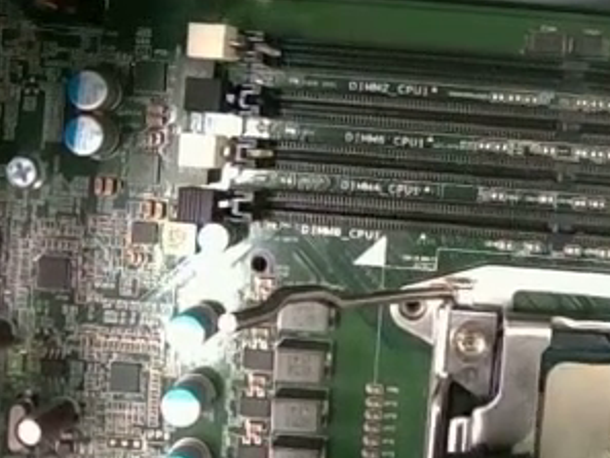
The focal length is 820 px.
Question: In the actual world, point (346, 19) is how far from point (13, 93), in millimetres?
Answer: around 71 millimetres

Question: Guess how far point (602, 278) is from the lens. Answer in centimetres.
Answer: around 16.2 centimetres

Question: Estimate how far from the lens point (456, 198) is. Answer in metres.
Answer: around 0.166 metres

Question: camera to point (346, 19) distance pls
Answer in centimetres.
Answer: around 16.6 centimetres

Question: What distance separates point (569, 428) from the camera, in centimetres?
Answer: around 16.0 centimetres

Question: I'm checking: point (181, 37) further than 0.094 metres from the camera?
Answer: yes

